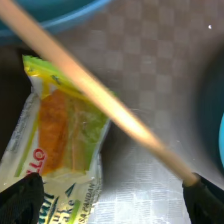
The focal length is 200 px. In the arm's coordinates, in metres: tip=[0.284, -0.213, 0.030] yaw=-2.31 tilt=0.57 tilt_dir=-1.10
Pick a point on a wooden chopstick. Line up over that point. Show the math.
Wooden chopstick: at (93, 93)
Where the gripper would land: (103, 173)
Error right in the picture: about -0.012 m
Error up in the picture: about 0.037 m
Picture right, in the arm's axes = (cos(yaw), sin(yaw)) = (cos(-2.31), sin(-2.31)) = (-0.674, -0.739)
Picture up, in the arm's axes = (-sin(yaw), cos(yaw)) = (0.739, -0.674)
Move = error right * picture right + error up * picture up = -0.012 * (-0.674, -0.739) + 0.037 * (0.739, -0.674) = (0.035, -0.016) m
Goal = tip + move = (0.284, -0.213) + (0.035, -0.016) = (0.319, -0.229) m
Distance to move = sqrt(0.035^2 + (-0.016)^2) = 0.038 m
Already lined up (within 0.02 m)? 0.038 >= 0.02, so no
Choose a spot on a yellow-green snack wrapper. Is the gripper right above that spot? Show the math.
Yellow-green snack wrapper: at (58, 140)
Where the gripper would land: (103, 173)
Error right in the picture: about -0.025 m
Error up in the picture: about 0.019 m
Picture right, in the arm's axes = (cos(yaw), sin(yaw)) = (cos(-2.31), sin(-2.31)) = (-0.674, -0.739)
Picture up, in the arm's axes = (-sin(yaw), cos(yaw)) = (0.739, -0.674)
Move = error right * picture right + error up * picture up = -0.025 * (-0.674, -0.739) + 0.019 * (0.739, -0.674) = (0.031, 0.006) m
Goal = tip + move = (0.284, -0.213) + (0.031, 0.006) = (0.315, -0.207) m
Distance to move = sqrt(0.031^2 + 0.006^2) = 0.032 m
Lined up (within 0.02 m)? 0.032 >= 0.02, so no
